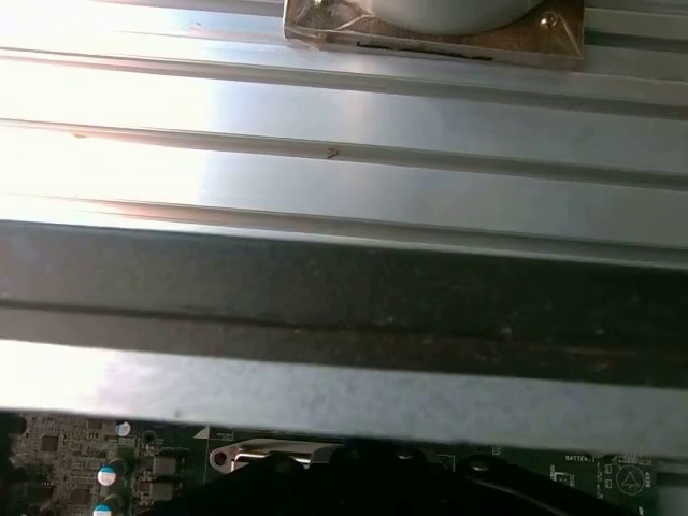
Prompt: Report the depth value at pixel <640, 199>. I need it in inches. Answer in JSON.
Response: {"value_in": 8.8}

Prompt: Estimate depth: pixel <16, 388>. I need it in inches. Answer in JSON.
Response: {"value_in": 1.9}

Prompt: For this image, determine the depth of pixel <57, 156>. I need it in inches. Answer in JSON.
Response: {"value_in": 8.7}

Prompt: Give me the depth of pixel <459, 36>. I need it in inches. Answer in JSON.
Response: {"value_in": 8.8}

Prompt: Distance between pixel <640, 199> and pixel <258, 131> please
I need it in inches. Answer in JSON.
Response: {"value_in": 8.1}

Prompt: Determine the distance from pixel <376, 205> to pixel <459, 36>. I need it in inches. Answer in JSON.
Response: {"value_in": 4.0}

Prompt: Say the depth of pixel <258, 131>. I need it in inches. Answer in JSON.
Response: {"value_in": 8.9}

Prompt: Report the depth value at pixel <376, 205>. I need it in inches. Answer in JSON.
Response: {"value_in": 8.7}

